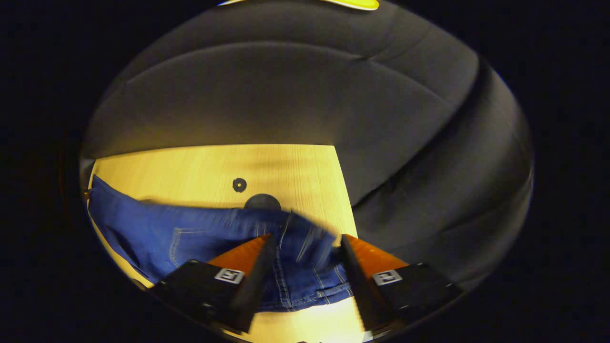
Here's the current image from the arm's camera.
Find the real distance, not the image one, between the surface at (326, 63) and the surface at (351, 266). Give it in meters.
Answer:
0.229 m
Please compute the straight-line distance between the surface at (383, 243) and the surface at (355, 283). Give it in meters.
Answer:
0.537 m
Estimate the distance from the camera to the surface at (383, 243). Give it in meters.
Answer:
0.481 m
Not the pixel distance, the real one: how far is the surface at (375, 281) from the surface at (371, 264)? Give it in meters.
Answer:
0.027 m
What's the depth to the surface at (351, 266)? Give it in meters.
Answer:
0.089 m
